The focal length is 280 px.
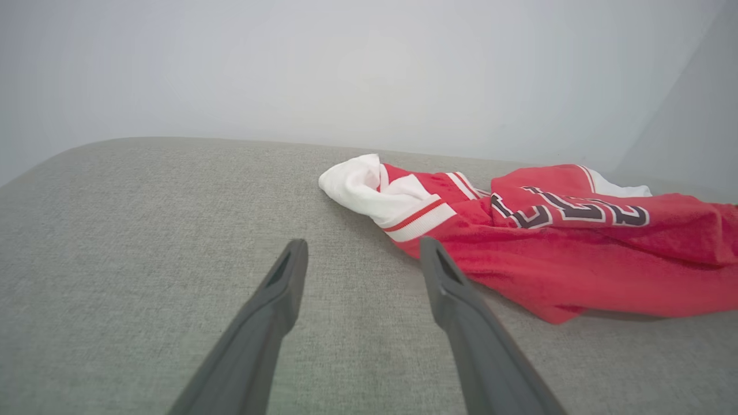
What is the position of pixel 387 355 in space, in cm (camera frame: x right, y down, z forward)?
(1.1, 8.6, 15.3)

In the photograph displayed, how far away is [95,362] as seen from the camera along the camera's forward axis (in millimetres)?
137

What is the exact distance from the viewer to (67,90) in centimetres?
45.9

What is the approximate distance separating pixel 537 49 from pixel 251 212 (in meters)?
0.53

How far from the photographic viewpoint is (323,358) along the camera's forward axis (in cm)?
15.0

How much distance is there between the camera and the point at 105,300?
0.16 metres

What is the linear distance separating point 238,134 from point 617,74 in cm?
72.0

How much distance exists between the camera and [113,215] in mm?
224

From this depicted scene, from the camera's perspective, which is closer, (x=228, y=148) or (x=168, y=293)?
(x=168, y=293)

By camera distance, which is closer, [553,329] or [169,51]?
[553,329]

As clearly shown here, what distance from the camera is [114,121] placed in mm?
499

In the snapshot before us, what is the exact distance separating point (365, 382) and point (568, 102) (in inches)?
24.43

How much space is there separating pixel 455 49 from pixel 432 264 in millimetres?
484

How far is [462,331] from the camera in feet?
0.23

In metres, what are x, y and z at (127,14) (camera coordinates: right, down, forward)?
(-0.364, -0.277, 0.406)

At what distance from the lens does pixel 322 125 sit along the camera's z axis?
0.53 m

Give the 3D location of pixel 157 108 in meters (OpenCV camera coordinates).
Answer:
(-0.374, -0.159, 0.490)

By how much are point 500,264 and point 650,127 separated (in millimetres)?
681

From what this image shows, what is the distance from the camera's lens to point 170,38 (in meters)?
0.43

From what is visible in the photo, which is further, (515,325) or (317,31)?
(317,31)

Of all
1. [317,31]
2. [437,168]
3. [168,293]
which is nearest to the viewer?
[168,293]

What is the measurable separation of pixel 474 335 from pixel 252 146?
0.34 m

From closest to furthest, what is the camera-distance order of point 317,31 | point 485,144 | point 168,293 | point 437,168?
1. point 168,293
2. point 437,168
3. point 317,31
4. point 485,144
